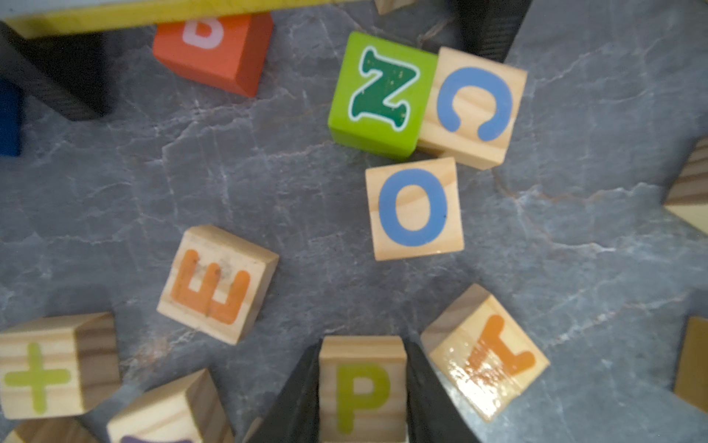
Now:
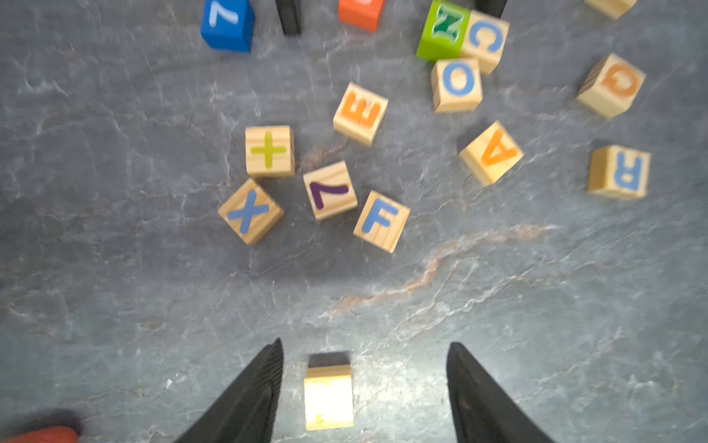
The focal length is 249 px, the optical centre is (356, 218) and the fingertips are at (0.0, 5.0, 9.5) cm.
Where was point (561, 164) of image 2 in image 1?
[623, 341]
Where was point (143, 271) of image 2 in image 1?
out of view
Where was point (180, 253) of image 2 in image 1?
out of view
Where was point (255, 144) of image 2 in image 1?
[13, 367]
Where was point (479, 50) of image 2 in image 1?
[460, 138]
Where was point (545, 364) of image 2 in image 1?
out of view
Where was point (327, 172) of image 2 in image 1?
[151, 419]
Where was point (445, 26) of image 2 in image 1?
[379, 96]
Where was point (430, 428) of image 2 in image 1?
out of view
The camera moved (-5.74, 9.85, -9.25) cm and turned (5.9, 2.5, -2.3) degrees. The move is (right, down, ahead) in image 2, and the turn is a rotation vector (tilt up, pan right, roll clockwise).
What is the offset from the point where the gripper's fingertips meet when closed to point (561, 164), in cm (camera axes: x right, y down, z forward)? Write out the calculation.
Same point in image 1: (623, 341)
Lens distortion: small
Without the rotation = (623, 341) rotated by (-5.9, -2.5, 2.3) degrees = (610, 379)
Parallax in y = 379 - 164 = 215 px
Pixels from centre = 379 - 218 = 161 px
Depth = (focal length * move down - pixels from centre * move ahead) / parallax = (249 * 9.85 - 161 * (-9.25)) / 215 = (2452.65 - (-1489.25)) / 215 = 3941.9 / 215 = 18.3 cm
Right of the camera: about 15.1 cm
Down from the camera: about -3.7 cm
Offset = (right, down, depth) - fingertips = (15.1, -3.7, 18.3) - (0.0, 5.0, 9.5) = (15.1, -8.7, 8.8) cm
Between the fingers? no
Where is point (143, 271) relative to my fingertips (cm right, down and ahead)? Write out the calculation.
Same point in image 1: out of view, so can't triangulate
Depth: about 17.3 cm
Right of the camera: about -14.9 cm
Down from the camera: about 3.5 cm
Offset = (right, down, depth) - fingertips = (-14.9, 3.5, 17.3) - (0.0, 5.0, 9.5) = (-14.9, -1.5, 7.8) cm
Between the fingers? no
